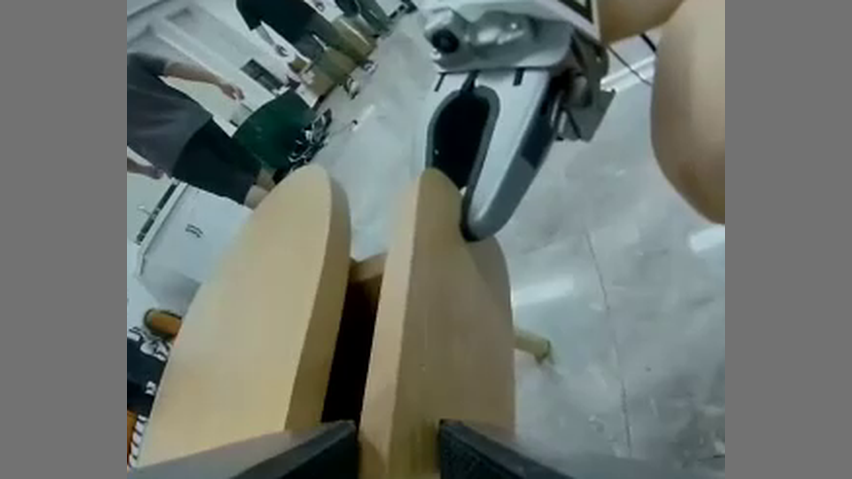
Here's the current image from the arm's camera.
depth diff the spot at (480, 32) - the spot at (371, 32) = -365.5 cm.
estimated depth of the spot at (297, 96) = 288.1 cm.
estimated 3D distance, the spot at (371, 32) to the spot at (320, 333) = 484.4 cm.
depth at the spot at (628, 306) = 43.8 cm.
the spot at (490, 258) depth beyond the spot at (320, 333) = 7.9 cm.
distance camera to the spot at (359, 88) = 285.9 cm.
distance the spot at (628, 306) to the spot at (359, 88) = 310.2 cm.
